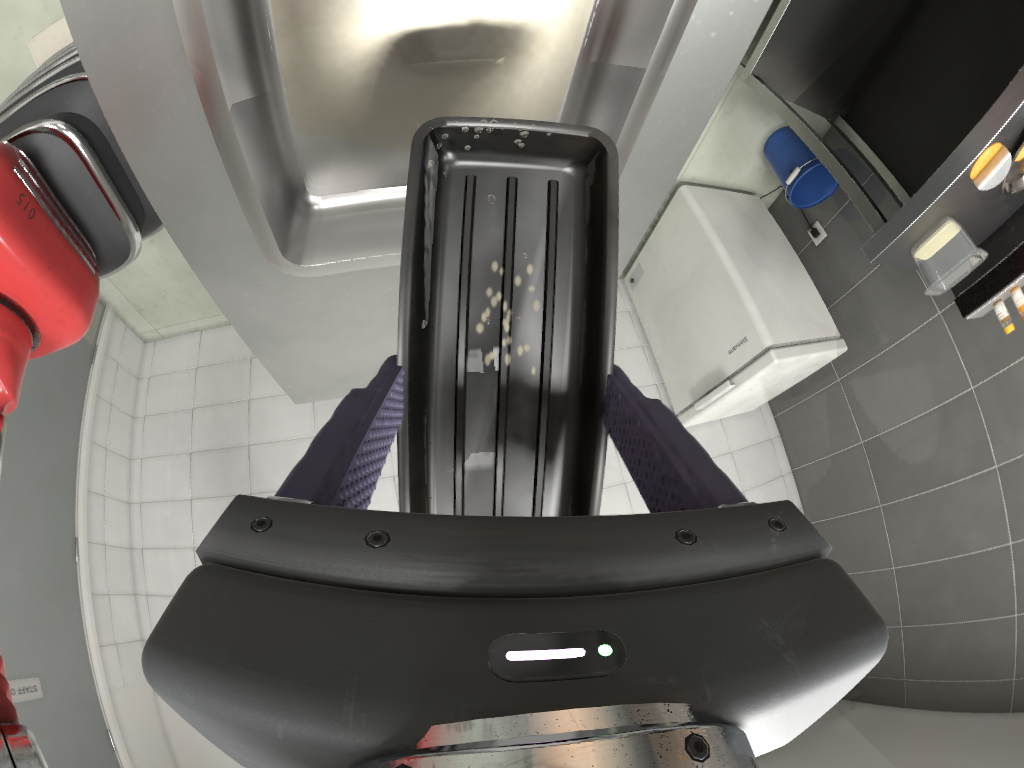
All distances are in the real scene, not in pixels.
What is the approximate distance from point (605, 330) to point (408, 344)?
91mm

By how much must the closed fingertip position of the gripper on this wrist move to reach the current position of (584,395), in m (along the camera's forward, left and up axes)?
(0.004, -0.042, -0.007)

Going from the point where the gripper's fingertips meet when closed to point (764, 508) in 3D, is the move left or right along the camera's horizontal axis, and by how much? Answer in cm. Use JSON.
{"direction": "right", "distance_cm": 6.2}

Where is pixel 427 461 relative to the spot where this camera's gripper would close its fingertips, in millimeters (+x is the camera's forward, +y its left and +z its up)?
(9, 41, -43)

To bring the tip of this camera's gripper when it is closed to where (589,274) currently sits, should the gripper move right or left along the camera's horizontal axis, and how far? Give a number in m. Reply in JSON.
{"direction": "right", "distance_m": 0.044}

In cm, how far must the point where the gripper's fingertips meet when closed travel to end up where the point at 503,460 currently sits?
4.4

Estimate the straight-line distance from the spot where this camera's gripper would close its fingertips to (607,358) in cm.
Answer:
5.3

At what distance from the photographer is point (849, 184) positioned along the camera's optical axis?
62.6 cm

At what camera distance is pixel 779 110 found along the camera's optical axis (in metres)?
0.739

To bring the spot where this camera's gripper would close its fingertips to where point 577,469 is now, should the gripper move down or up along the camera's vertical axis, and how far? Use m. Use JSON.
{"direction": "down", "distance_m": 0.048}

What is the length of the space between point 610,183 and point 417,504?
0.619 ft

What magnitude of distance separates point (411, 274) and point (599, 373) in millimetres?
99

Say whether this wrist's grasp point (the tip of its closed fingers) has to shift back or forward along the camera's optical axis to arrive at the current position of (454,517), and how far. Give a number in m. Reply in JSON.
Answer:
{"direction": "back", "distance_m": 0.132}

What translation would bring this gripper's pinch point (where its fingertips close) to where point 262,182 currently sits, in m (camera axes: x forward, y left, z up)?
(0.004, 0.158, 0.129)

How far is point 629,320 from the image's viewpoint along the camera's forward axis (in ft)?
6.515

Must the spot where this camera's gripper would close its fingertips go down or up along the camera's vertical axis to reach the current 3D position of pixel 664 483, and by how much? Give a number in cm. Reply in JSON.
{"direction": "down", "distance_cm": 3.3}

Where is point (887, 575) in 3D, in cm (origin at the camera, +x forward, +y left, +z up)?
(115.6, -166.6, -85.0)

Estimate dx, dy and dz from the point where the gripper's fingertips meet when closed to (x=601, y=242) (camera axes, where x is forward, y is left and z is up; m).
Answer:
(-0.018, -0.048, 0.067)

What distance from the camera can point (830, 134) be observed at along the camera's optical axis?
1.188 meters

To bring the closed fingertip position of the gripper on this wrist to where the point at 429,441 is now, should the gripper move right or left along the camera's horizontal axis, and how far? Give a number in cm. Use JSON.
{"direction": "left", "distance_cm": 4.0}
